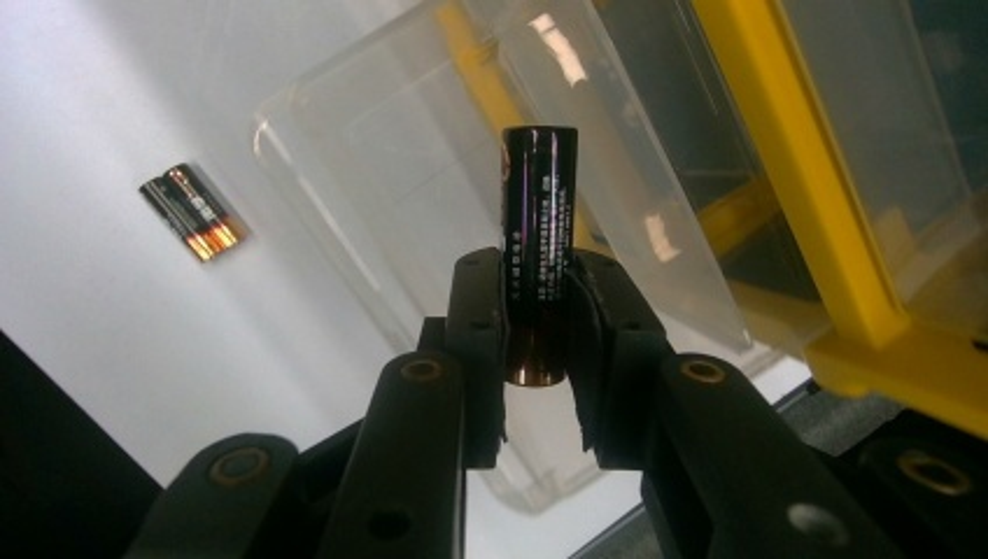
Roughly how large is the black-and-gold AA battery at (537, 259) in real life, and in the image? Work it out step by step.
Actual size ≈ 5.3 cm
Edges: (536, 385), (540, 127)
Size in the image = sqrt((540 - 536)^2 + (385 - 127)^2) = 258 px
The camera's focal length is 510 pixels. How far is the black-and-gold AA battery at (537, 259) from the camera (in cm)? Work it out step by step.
Depth = focal length * actual size / size in the image = 510 * 5.3 / 258 = 10.5 cm
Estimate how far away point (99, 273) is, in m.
0.28
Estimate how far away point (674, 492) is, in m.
0.07
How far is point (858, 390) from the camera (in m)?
0.13
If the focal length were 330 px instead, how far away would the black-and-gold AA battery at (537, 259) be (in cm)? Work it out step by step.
Depth = focal length * actual size / size in the image = 330 * 5.3 / 258 = 6.8 cm
